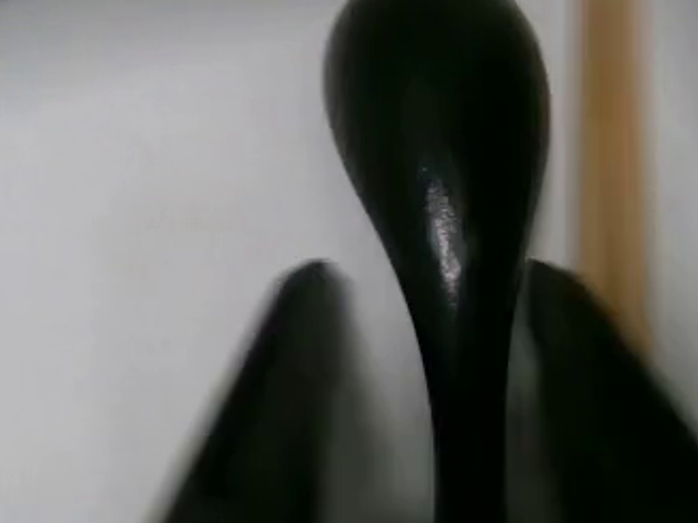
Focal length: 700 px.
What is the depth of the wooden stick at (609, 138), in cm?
12.8
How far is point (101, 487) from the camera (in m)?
0.123
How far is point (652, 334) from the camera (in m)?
0.127
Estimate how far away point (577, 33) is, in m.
0.134
